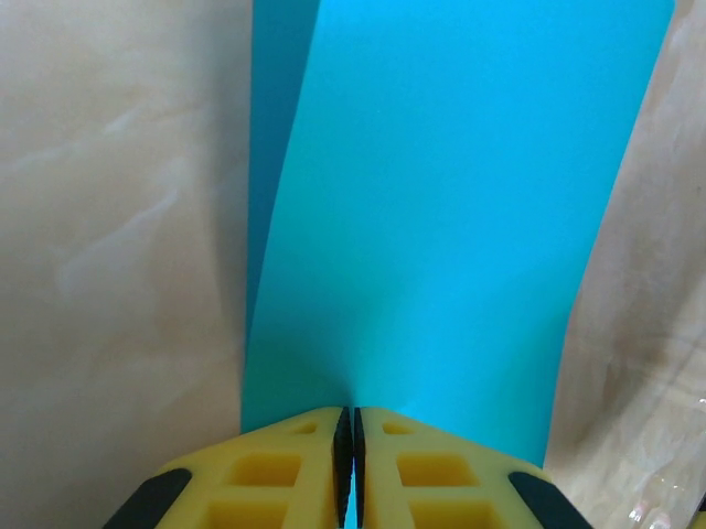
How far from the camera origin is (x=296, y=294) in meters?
0.080

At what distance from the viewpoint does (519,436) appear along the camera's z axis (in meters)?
0.134

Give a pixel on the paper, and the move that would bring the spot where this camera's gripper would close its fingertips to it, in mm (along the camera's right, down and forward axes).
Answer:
(441, 220), offset (21, -45, 5)

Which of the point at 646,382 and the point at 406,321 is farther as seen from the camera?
the point at 646,382

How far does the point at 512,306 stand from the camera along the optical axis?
120mm

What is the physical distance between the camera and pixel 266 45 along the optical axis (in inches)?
2.77

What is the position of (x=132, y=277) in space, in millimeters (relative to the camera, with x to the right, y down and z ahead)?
(-32, 1, 66)

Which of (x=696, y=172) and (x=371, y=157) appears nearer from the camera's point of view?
(x=371, y=157)

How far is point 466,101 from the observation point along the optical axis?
96mm

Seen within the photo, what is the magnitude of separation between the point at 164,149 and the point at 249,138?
14 millimetres

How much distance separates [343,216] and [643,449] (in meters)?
0.205

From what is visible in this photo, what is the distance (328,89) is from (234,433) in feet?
0.212

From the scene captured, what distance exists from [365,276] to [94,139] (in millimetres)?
52

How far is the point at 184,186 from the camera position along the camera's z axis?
6.8 cm

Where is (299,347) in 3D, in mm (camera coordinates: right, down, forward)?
(-9, 15, 83)

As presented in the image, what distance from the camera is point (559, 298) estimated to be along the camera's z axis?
135mm

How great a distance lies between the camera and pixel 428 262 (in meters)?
0.098

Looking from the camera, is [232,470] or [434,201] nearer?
[232,470]
